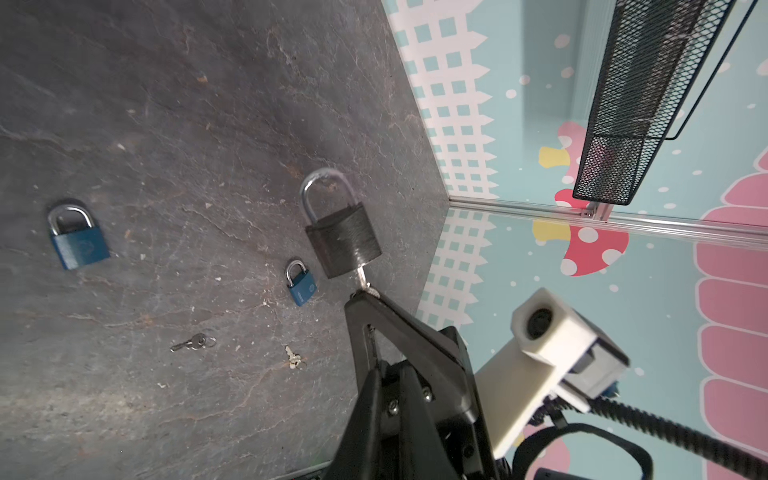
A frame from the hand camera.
If a tool sweeps the smaller blue padlock at <300, 282> leftward in the camera image, does the smaller blue padlock at <300, 282> get closer to the larger blue padlock at <79, 245>?
yes
Applying a synthetic depth-of-field filter focused right near the lens, which would lose more detail, the dark brushed-metal padlock at <343, 239> or the larger blue padlock at <79, 245>?
the larger blue padlock
Swinging the camera right or left: which one points it more at the larger blue padlock at <79, 245>?
left
Would it be wrong to say the gripper is to the right of the smaller blue padlock at <300, 282> in the wrist camera image?
no
With two side-by-side cameras at this spot, which would have the bigger pixel offset between views: the smaller blue padlock at <300, 282> or the larger blue padlock at <79, 245>?
the larger blue padlock
